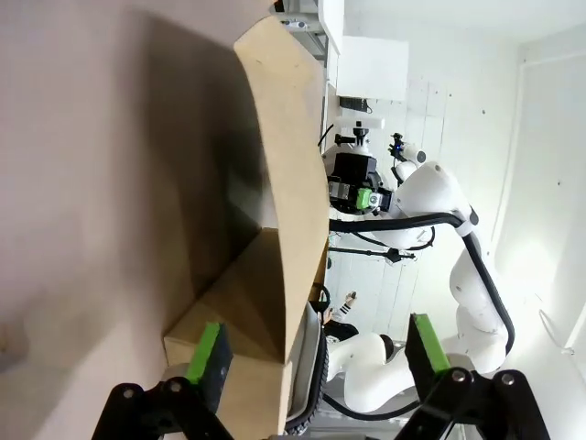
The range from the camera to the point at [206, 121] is 0.24 m.
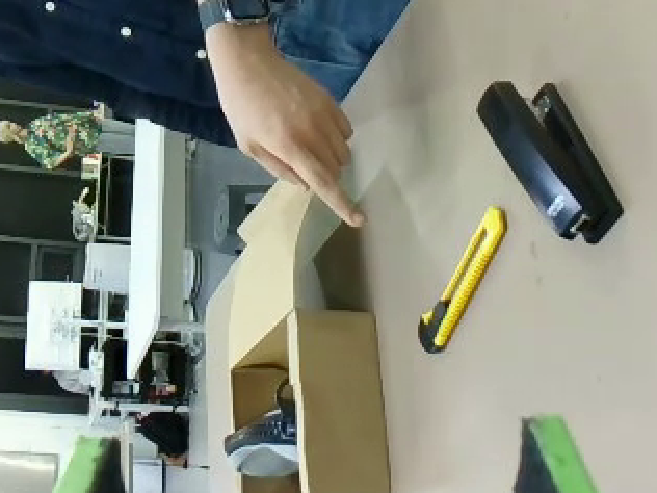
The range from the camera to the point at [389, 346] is 0.71 m.
